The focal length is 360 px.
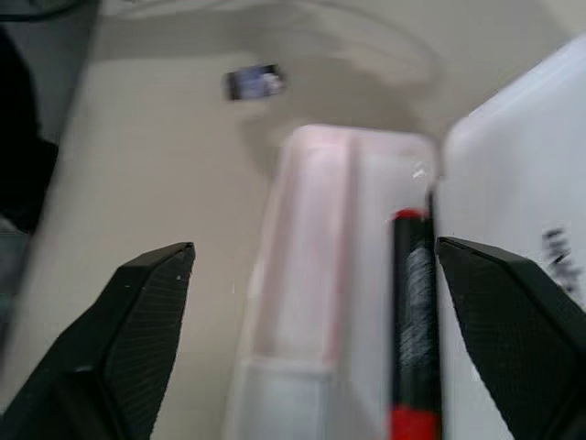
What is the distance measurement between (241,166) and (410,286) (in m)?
0.12

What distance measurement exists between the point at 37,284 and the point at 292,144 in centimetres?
16.6

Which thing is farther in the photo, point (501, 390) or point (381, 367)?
point (381, 367)

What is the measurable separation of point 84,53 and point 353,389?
295 mm

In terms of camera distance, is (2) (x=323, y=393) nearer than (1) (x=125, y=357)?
No

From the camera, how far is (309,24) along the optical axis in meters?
0.29

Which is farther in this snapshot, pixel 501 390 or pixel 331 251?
pixel 331 251

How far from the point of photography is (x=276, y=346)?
0.571 ft

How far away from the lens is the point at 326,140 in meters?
0.23

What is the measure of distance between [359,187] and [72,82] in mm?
218

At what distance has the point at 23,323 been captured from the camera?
0.18 meters

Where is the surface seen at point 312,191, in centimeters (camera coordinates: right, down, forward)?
(1.5, -1.7, 21.6)

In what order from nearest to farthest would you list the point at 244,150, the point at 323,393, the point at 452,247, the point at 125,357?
the point at 125,357 → the point at 452,247 → the point at 323,393 → the point at 244,150

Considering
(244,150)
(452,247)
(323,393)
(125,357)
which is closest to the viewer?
(125,357)

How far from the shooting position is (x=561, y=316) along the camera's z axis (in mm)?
61

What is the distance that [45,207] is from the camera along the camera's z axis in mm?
216

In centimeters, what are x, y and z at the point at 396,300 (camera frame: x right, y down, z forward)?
(5.4, 4.0, 17.9)

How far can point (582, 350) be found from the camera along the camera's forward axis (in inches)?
2.20

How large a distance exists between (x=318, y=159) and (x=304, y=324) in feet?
0.33

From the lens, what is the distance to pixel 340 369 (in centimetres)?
16.9

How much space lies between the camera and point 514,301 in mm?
70

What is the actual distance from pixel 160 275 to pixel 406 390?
0.425 ft

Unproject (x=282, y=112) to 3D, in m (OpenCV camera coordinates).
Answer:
(-0.004, -0.073, 0.245)
